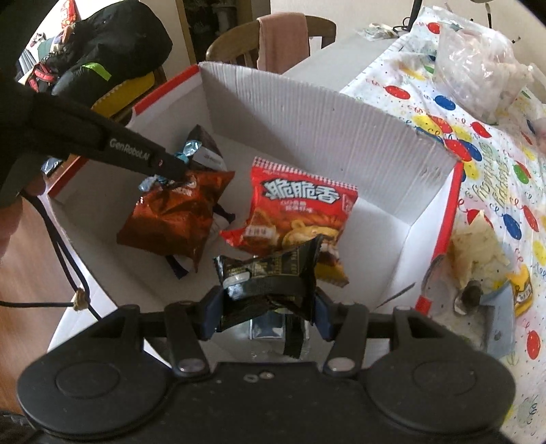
distance between the brown foil bag at (177, 215) and the red noodle-snack bag at (300, 212): 3.8 inches
the red noodle-snack bag at (300, 212) depth (from camera): 7.2 inches
nearer to lens (the dark packet at (205, 147) / point (187, 64)): the dark packet at (205, 147)
depth of the brown foil bag at (177, 215): 7.6 inches
farther from lens, the crumpled black packet at (273, 273) or the counter at (478, 143): the counter
the cardboard box at (307, 113) distance from viewpoint: 8.4 inches
